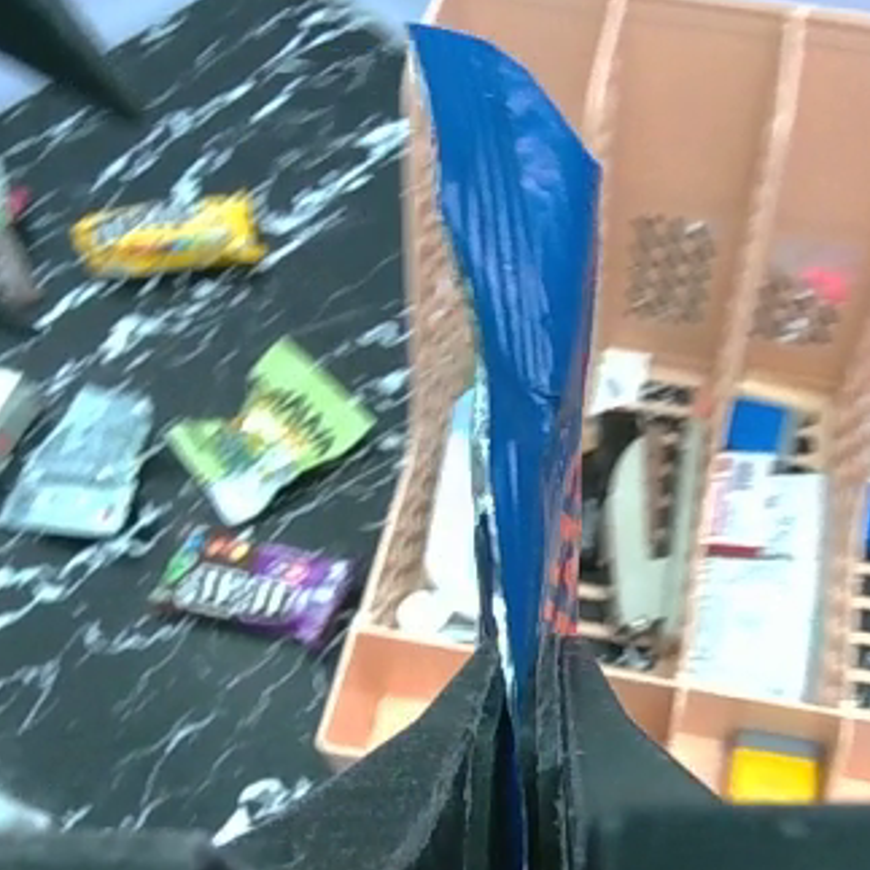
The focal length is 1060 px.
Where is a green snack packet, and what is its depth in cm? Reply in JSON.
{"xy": [297, 424], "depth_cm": 66.5}
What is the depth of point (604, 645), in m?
0.61
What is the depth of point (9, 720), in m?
0.58
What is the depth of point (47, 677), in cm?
59.3
